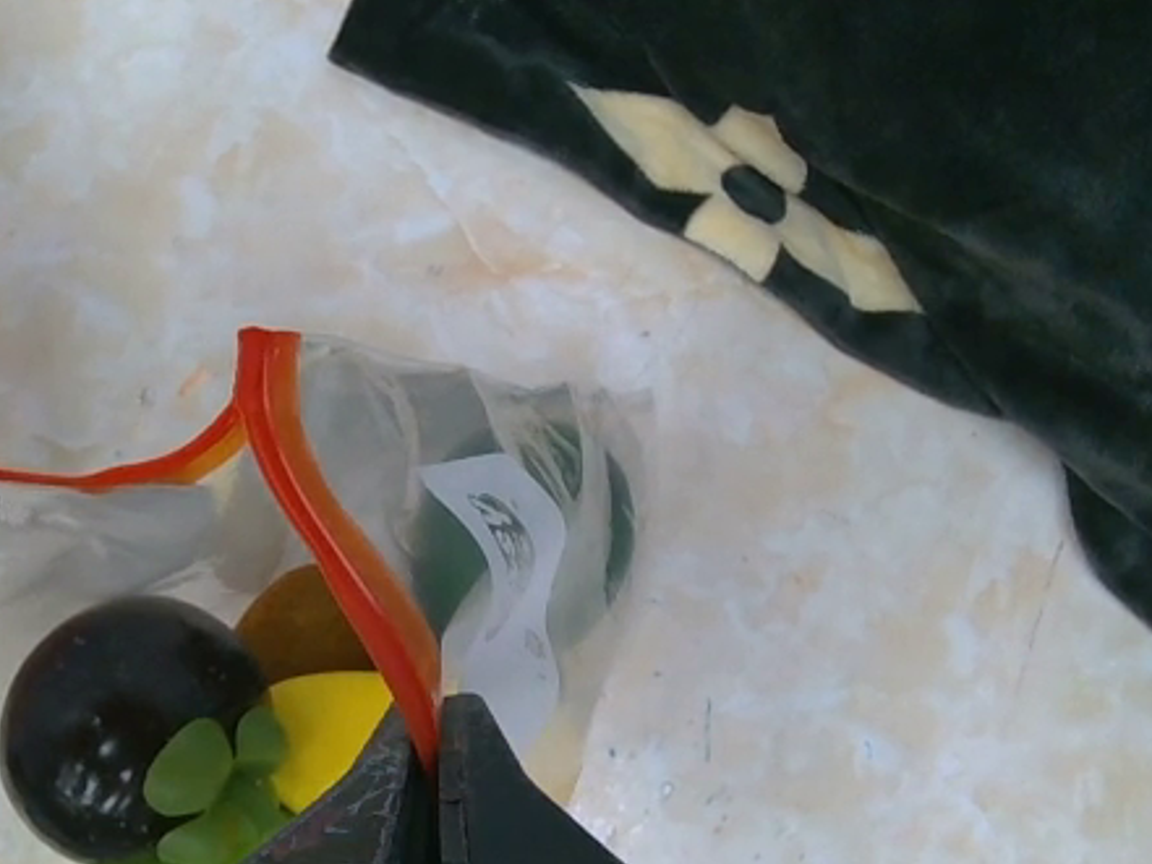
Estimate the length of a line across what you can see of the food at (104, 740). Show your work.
Physical size ~ 6.2 cm
Opposite edges: (43, 837), (188, 607)
Size in the image = sqrt((188 - 43)**2 + (837 - 607)**2) = 272 px
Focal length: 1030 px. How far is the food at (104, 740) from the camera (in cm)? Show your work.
Depth = focal length * physical size / size in the image = 1030 * 6.2 / 272 = 23.5 cm
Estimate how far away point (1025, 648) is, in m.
0.41
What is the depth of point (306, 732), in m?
0.25
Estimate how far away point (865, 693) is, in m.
0.41
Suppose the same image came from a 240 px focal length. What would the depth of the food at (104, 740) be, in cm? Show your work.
Depth = focal length * physical size / size in the image = 240 * 6.2 / 272 = 5.5 cm
